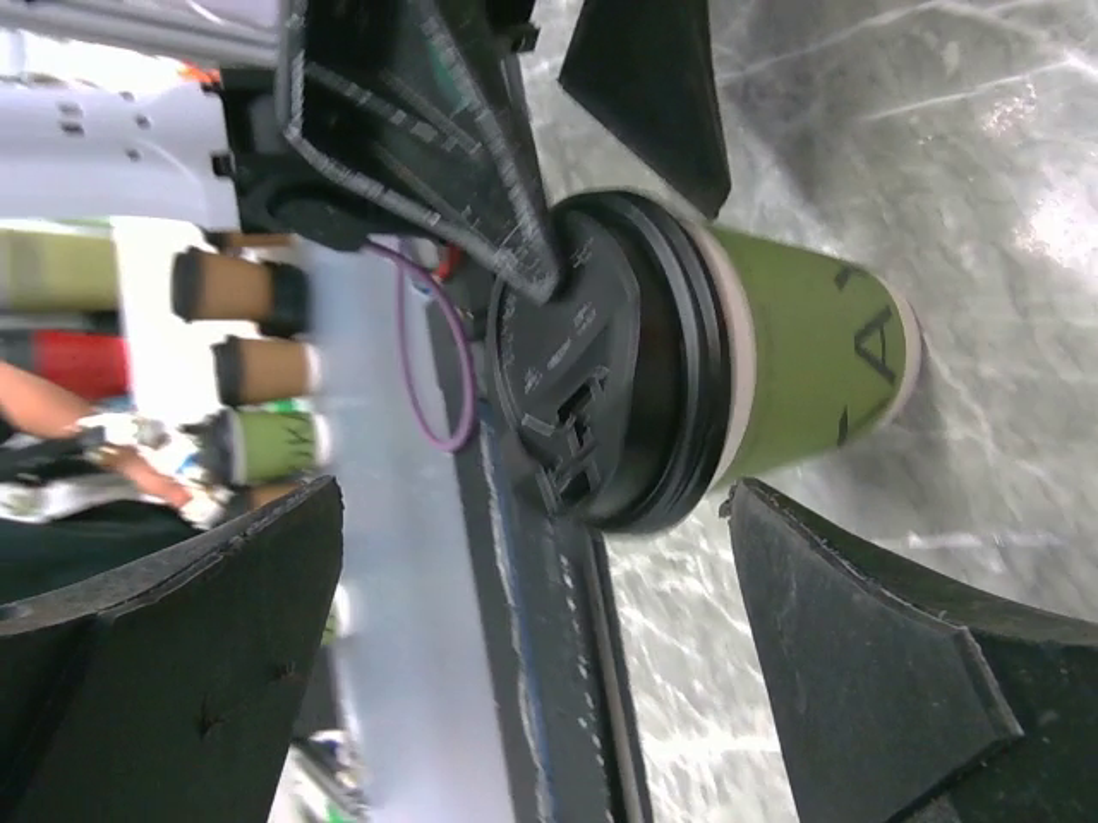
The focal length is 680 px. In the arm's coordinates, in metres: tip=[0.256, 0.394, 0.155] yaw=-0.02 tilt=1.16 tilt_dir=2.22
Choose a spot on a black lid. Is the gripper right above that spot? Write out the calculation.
Black lid: at (611, 376)
Going straight down, the gripper lands at: (593, 484)
Offset right in the picture ≈ 0.005 m
Offset up in the picture ≈ 0.026 m
Picture right, in the arm's axes = (cos(yaw), sin(yaw)) = (cos(-0.02), sin(-0.02)) = (1.000, -0.020)
Picture up, in the arm's axes = (-sin(yaw), cos(yaw)) = (0.020, 1.000)
Move = offset right * picture right + offset up * picture up = 0.005 * (1.000, -0.020) + 0.026 * (0.020, 1.000) = (0.006, 0.026) m
Goal = tip + move = (0.256, 0.394) + (0.006, 0.026) = (0.262, 0.420) m
Distance to move = sqrt(0.006^2 + 0.026^2) = 0.027 m
Lined up (within 0.02 m)? 0.027 >= 0.02, so no
